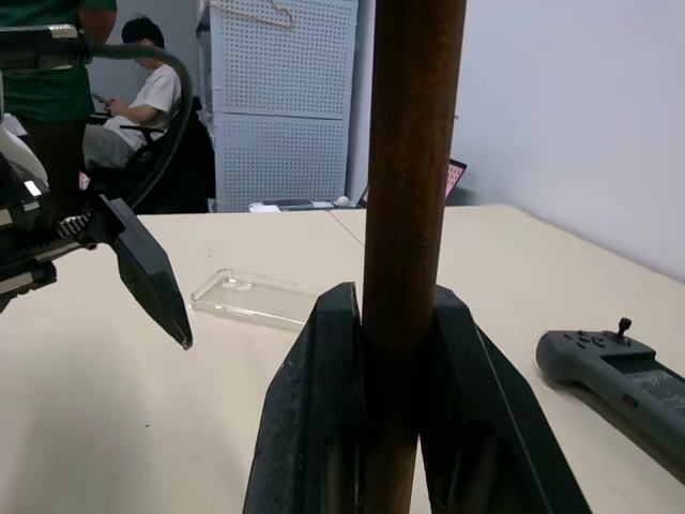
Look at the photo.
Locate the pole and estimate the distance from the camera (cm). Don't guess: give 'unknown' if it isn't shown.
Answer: (412, 161), 6.3 cm
